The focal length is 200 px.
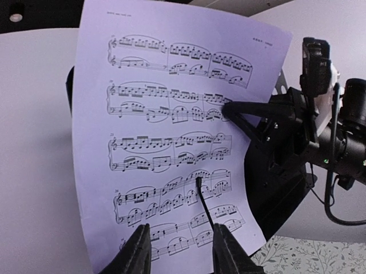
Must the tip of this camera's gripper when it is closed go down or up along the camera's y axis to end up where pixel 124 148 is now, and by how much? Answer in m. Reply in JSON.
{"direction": "up", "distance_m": 0.040}

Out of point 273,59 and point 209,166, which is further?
point 209,166

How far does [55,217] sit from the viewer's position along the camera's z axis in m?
0.385

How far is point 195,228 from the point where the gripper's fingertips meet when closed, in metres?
0.115

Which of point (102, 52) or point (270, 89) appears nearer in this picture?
point (102, 52)

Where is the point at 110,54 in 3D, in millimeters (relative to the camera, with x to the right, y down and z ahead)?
(-61, -69, 150)

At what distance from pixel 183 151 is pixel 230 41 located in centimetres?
12.1

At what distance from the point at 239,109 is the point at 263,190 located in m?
0.155

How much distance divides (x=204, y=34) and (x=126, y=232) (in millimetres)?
201

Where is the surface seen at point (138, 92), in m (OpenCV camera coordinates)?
(-0.038, -0.037, 0.168)

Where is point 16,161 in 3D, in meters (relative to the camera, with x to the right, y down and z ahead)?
(-0.384, 0.064, 0.339)

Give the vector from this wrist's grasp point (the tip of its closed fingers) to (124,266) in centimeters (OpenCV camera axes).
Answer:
(-2.0, -0.4, -3.7)

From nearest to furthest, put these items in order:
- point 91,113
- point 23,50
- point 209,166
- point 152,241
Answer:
point 91,113 < point 152,241 < point 209,166 < point 23,50

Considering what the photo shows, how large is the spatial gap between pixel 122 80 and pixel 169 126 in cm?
6.1

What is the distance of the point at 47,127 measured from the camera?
0.399m

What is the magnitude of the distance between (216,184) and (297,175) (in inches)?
8.96

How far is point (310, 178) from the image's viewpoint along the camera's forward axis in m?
0.339

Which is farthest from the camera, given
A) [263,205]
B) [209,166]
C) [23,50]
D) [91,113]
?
[23,50]

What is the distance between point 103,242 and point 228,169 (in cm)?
17.0

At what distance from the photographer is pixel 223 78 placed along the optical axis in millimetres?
200

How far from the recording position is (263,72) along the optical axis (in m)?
0.185

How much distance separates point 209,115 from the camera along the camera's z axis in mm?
215

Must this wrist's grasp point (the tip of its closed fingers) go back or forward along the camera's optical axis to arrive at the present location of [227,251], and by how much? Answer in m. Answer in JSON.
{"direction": "back", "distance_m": 0.026}

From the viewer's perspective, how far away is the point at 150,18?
15.2cm

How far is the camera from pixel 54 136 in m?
0.410

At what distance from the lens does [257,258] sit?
2.043ft

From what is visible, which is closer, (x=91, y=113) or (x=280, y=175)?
(x=91, y=113)
